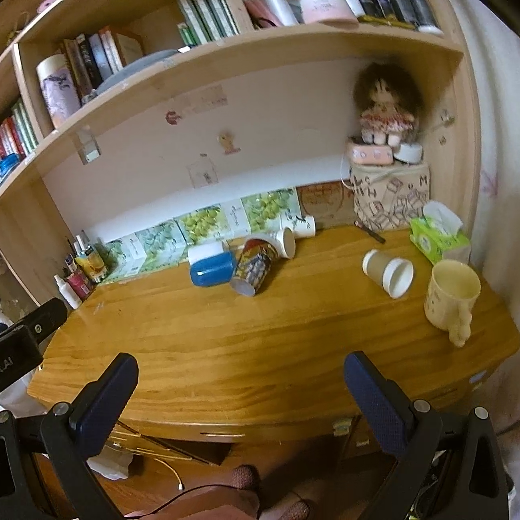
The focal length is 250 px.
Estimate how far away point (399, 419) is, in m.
0.060
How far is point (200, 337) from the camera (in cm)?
45.7
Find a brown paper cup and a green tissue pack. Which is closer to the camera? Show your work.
Brown paper cup: at (257, 259), depth ≈ 48.7 cm
Green tissue pack: at (430, 237), depth ≈ 38.3 cm
Compare the depths: 38.3 < 48.7
Closer: green tissue pack
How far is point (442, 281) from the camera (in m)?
0.306
